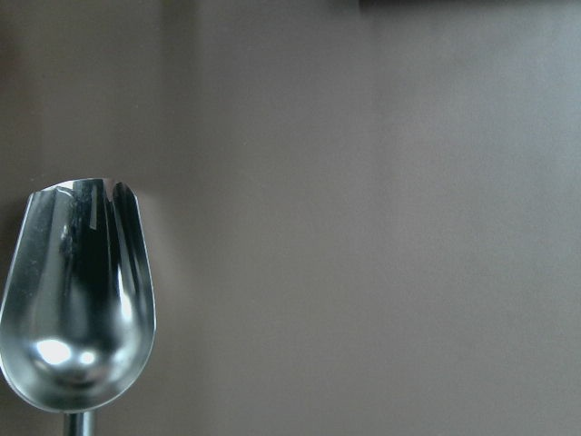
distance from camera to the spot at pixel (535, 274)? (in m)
0.312
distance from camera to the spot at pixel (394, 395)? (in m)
0.312
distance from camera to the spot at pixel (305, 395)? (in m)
0.309
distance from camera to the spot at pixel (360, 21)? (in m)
0.299
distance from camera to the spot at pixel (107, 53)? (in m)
0.292
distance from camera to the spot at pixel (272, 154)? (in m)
0.300
